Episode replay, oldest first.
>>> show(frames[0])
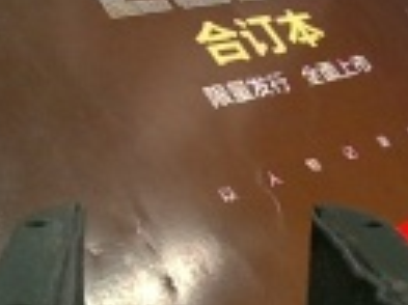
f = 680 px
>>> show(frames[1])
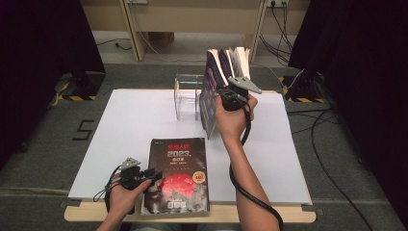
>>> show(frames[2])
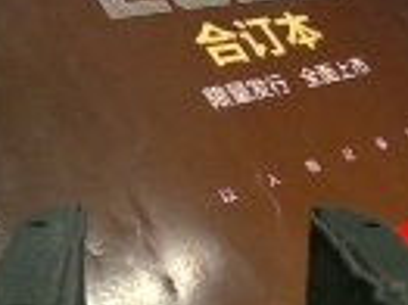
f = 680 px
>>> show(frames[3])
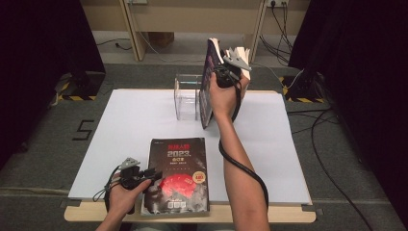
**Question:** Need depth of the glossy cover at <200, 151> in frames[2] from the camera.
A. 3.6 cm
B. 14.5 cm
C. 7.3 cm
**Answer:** B

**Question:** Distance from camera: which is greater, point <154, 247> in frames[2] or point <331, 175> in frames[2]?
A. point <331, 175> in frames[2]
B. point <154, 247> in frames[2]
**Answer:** A

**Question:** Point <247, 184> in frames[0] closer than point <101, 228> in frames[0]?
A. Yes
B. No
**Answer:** B

